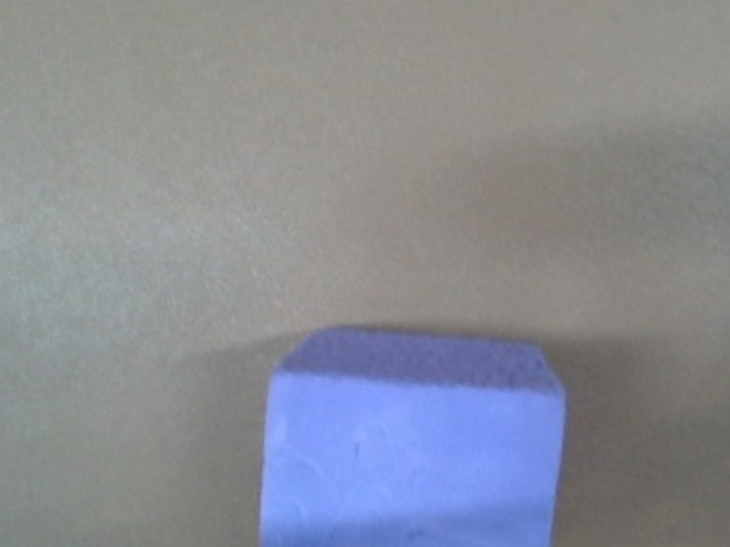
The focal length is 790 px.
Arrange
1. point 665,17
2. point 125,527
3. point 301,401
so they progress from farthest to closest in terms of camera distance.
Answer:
point 125,527 → point 665,17 → point 301,401

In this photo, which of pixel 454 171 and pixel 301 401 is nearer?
pixel 301 401

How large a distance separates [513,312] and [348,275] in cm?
4.4

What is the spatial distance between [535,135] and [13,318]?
14.6 centimetres

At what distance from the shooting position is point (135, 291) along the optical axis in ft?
0.710

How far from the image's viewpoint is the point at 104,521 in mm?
221

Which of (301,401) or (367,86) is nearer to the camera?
(301,401)

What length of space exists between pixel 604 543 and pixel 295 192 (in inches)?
4.97

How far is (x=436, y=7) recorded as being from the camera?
0.203 metres

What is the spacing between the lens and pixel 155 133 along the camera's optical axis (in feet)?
0.699

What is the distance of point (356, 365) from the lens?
170 millimetres

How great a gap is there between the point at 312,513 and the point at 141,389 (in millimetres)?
78

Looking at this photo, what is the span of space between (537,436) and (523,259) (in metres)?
0.062

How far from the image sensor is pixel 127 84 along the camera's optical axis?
0.213 meters

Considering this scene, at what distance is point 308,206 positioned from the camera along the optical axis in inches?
8.25

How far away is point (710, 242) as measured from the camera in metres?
0.198

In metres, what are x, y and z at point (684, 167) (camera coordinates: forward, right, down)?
(0.198, 0.082, -0.027)

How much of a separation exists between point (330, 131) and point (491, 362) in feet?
0.241

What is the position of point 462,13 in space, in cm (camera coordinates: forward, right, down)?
(20.2, 2.5, -6.5)

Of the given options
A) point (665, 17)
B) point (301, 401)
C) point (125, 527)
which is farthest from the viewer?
point (125, 527)

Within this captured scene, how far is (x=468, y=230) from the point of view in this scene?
205 millimetres

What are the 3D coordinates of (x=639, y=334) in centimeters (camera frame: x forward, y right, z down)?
(20.1, 7.3, 1.6)

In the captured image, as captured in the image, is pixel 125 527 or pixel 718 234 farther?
pixel 125 527
